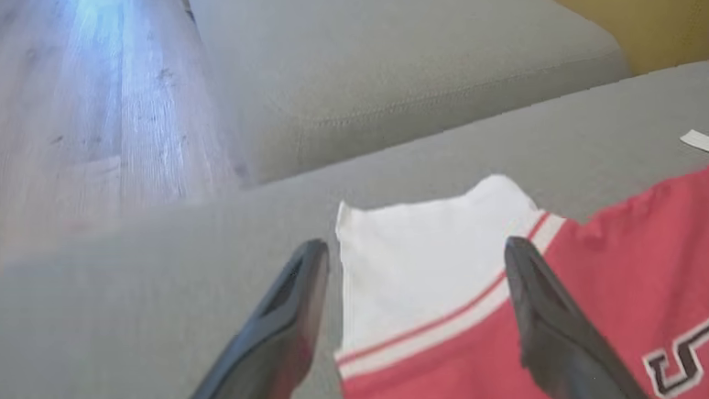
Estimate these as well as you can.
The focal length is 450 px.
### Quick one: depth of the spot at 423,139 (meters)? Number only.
0.410

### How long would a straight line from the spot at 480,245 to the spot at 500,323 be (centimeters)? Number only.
6.0

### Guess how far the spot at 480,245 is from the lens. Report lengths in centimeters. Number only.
27.2

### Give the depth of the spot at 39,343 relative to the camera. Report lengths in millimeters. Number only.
268

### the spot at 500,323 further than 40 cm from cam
No.

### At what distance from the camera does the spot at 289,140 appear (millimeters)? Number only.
532

